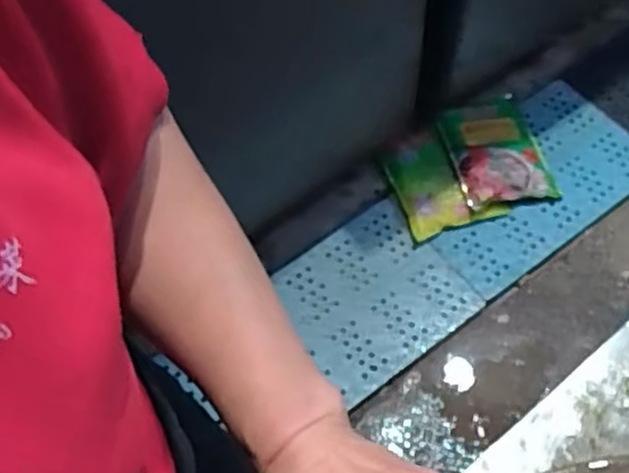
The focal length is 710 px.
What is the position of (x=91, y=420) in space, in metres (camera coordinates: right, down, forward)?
(-0.066, 0.054, 0.210)

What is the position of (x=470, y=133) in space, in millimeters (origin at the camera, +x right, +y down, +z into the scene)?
(314, -208, 1440)

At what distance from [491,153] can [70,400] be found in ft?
4.28

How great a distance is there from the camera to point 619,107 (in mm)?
1521

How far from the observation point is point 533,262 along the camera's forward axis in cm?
136.9

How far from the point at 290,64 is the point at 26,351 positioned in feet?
4.41

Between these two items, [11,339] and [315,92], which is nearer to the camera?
[11,339]

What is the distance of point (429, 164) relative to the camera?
1446 mm

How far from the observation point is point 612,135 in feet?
4.89

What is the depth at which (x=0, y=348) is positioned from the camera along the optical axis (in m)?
0.19

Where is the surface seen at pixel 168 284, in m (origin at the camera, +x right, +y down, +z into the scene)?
(-0.071, 0.023, 0.346)

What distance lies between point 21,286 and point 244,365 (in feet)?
0.53

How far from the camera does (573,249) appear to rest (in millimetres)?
1381

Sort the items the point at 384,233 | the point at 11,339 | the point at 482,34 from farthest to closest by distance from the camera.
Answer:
the point at 384,233
the point at 482,34
the point at 11,339

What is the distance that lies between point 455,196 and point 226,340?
112.2 centimetres

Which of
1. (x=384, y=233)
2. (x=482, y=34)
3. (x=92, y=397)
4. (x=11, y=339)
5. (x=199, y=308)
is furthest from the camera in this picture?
(x=384, y=233)

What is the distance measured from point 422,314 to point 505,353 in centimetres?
16.0

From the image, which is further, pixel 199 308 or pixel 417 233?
pixel 417 233

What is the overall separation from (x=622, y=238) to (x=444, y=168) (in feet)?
1.20

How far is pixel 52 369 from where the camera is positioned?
197 mm

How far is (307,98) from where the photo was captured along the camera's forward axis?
148.6cm

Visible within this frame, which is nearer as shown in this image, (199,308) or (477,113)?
(199,308)

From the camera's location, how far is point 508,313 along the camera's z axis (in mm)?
1318
